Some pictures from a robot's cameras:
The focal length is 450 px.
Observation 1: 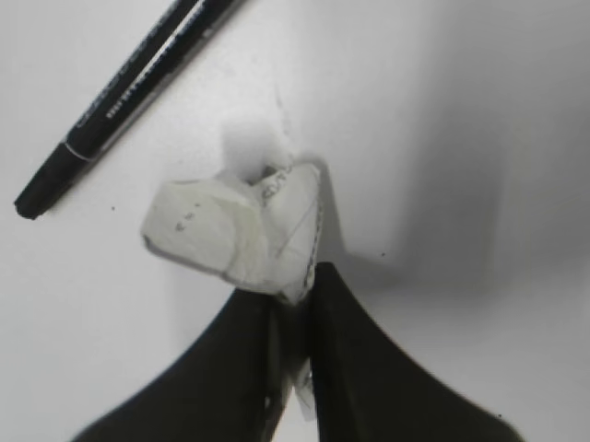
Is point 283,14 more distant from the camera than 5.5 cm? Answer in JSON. {"answer": true}
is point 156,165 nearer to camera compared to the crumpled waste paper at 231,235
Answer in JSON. {"answer": false}
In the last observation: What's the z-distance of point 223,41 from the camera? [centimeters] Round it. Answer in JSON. {"answer_cm": 10}
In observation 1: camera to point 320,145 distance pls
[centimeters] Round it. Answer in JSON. {"answer_cm": 11}
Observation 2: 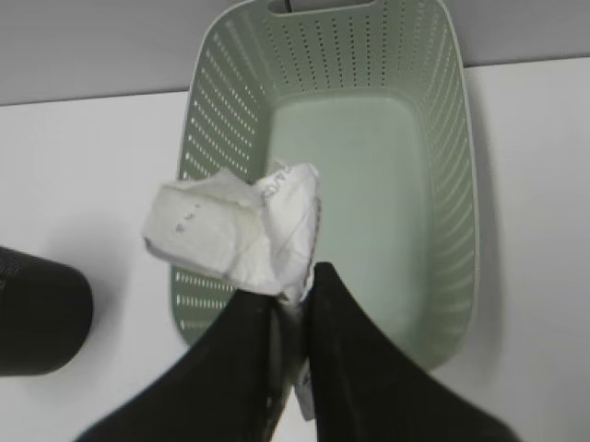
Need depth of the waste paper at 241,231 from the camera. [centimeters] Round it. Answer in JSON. {"answer_cm": 10}
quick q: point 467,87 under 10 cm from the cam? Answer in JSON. {"answer": false}
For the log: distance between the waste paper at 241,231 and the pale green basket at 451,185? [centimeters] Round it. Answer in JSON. {"answer_cm": 19}
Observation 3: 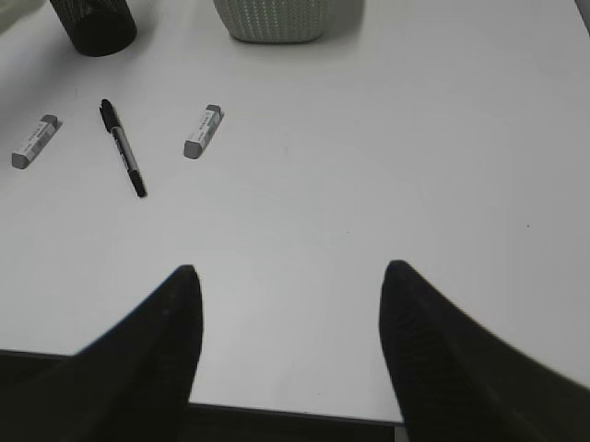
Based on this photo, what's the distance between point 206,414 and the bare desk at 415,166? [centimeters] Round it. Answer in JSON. {"answer_cm": 27}
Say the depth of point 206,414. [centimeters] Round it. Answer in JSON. {"answer_cm": 31}
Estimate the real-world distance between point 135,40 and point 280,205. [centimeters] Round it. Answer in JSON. {"answer_cm": 31}
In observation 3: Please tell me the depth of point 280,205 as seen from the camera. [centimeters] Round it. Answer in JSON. {"answer_cm": 40}
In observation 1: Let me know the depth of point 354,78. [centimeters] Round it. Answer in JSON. {"answer_cm": 10}
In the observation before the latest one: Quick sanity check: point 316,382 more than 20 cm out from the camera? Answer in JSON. {"answer": false}
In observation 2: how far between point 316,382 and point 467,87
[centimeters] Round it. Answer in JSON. {"answer_cm": 27}
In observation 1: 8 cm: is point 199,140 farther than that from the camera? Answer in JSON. {"answer": true}
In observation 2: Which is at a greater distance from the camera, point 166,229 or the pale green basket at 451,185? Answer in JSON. {"answer": "pale green basket at 451,185"}
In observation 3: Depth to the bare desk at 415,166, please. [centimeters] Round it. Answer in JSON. {"answer_cm": 41}
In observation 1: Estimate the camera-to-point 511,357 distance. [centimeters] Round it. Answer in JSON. {"answer_cm": 13}
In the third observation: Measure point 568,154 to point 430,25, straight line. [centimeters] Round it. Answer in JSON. {"answer_cm": 22}
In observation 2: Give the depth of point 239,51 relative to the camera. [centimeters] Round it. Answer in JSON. {"answer_cm": 29}
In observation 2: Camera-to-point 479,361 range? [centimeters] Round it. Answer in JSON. {"answer_cm": 26}
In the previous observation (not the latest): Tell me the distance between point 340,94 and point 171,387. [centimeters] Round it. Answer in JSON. {"answer_cm": 30}
